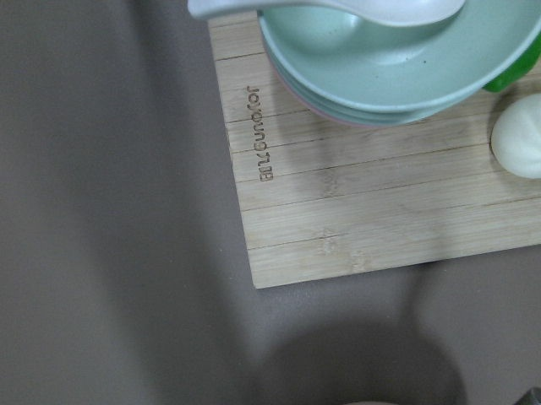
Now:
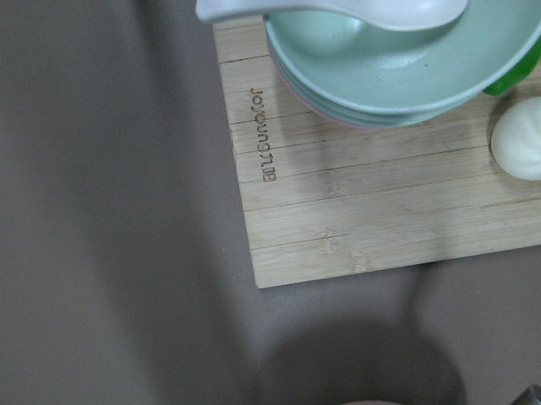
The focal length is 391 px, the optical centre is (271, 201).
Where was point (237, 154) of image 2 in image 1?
[234, 153]
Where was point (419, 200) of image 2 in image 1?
[418, 199]
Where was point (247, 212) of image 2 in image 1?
[244, 211]
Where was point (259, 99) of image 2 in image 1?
[255, 97]
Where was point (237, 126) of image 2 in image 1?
[233, 125]
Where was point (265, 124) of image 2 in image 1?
[261, 122]
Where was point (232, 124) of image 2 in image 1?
[228, 122]
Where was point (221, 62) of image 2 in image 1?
[216, 60]
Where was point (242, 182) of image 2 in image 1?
[238, 182]
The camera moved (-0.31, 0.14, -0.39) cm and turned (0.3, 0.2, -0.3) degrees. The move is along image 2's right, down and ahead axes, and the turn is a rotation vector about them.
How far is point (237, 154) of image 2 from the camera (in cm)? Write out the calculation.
Same point in image 1: (234, 153)
Lens distortion: small
Without the rotation = (234, 153) rotated by (-0.3, -0.2, 0.3) degrees = (233, 155)
Disparity in x = 233 - 237 = -4 px, too small to triangulate
Estimated depth ≈ 29.6 cm
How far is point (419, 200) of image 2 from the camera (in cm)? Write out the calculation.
Same point in image 1: (418, 199)
Lens distortion: small
Without the rotation = (418, 199) rotated by (-0.3, -0.2, 0.3) degrees = (416, 202)
Disparity in x = 416 - 419 = -3 px, too small to triangulate
Estimated depth ≈ 30.3 cm
